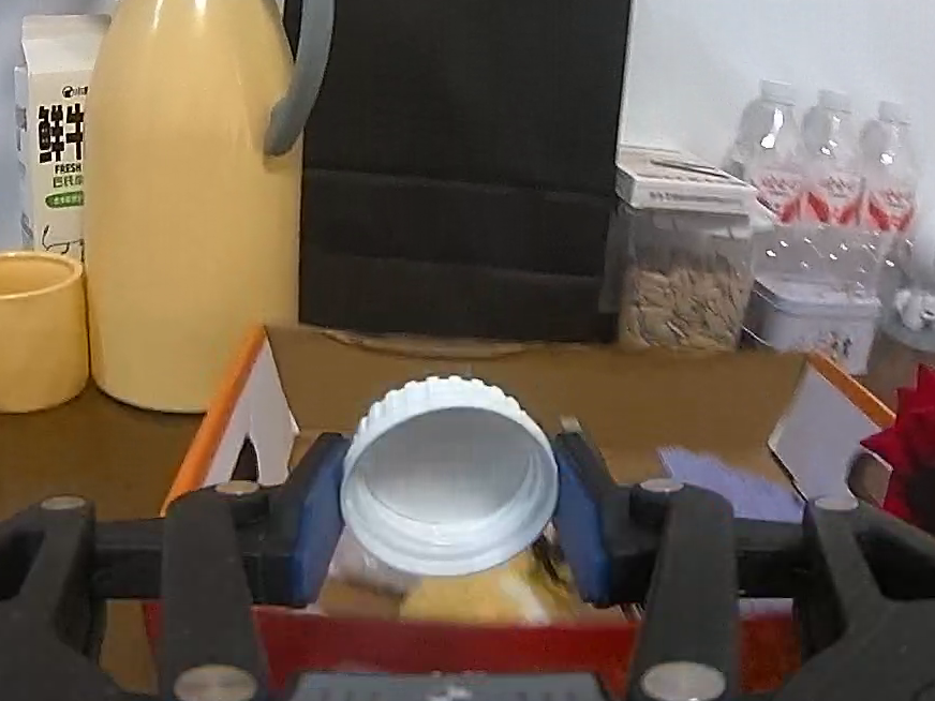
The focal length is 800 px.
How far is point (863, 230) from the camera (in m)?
0.66
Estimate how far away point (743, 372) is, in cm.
44.5
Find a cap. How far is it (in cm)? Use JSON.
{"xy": [447, 466], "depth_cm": 14.2}
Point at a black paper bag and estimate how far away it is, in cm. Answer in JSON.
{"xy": [459, 147], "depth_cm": 57.7}
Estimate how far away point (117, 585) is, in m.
0.09
